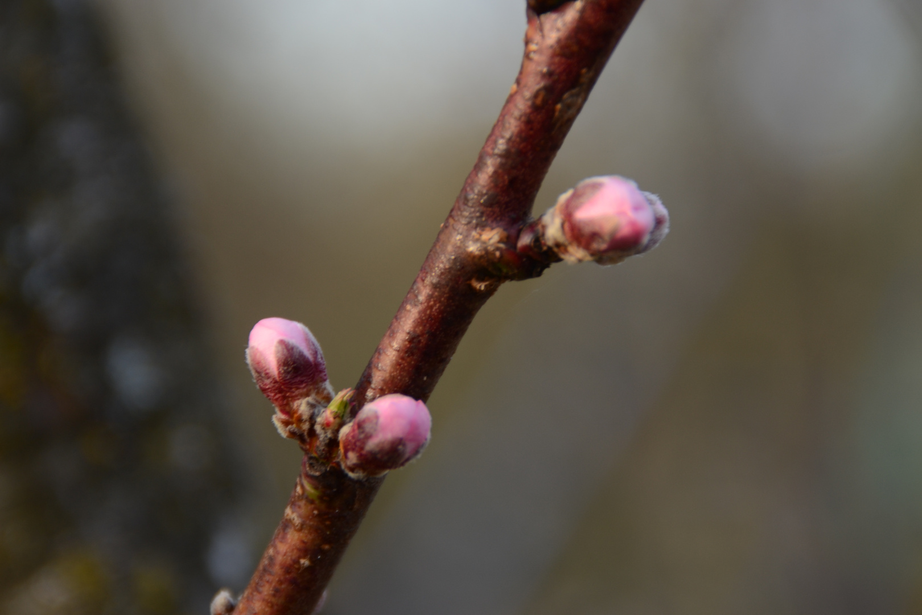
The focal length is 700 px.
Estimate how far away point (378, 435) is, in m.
0.057
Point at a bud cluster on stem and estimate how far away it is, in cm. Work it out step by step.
Location: (327, 412)
Edge pixels: (250, 344), (407, 462)
Size in the image = √((407 − 250)² + (462 − 344)²) = 196 px
True size ≈ 1.8 cm
Distance from the camera = focal length × true size ÷ size in the image = 700 × 1.8 ÷ 196 = 6.4 cm
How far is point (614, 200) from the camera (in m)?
0.054
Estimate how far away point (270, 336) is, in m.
0.069
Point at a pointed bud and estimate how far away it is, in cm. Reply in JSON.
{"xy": [605, 221], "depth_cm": 5.3}
